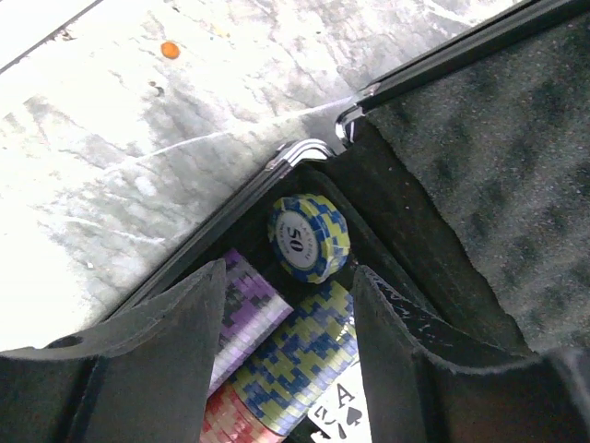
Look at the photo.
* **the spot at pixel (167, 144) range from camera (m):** 0.183
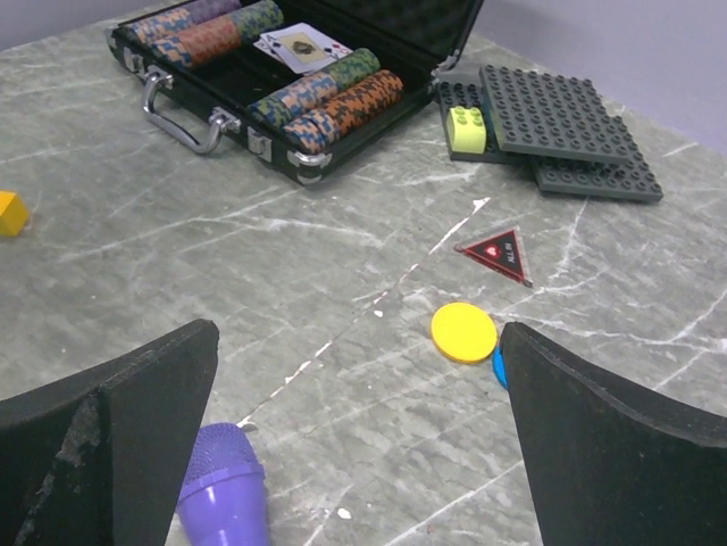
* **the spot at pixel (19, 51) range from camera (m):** 0.543
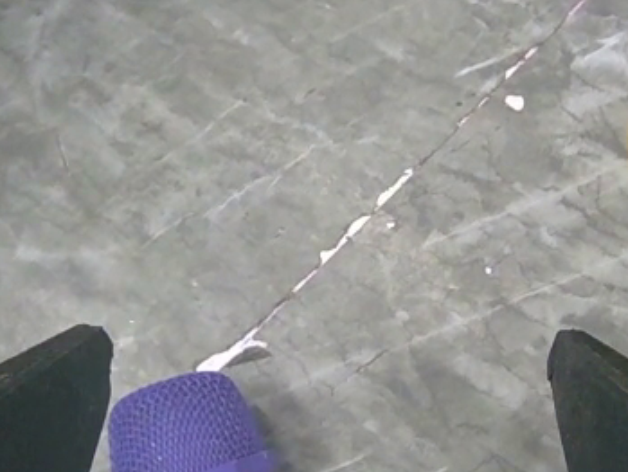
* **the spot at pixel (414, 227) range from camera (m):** 0.267
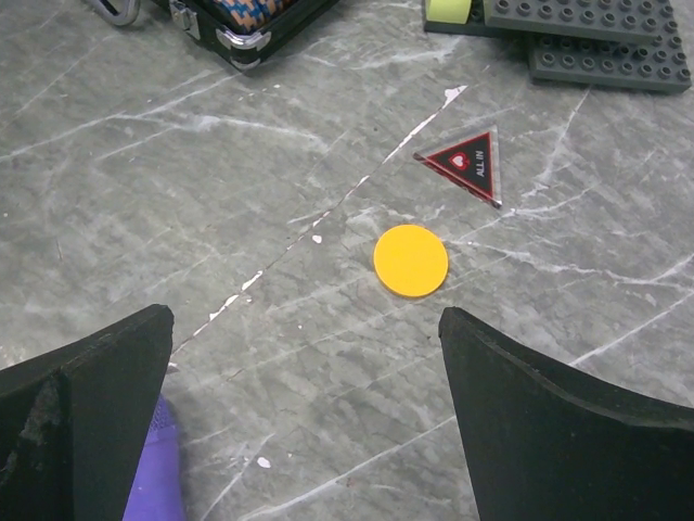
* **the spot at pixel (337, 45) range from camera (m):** 0.374
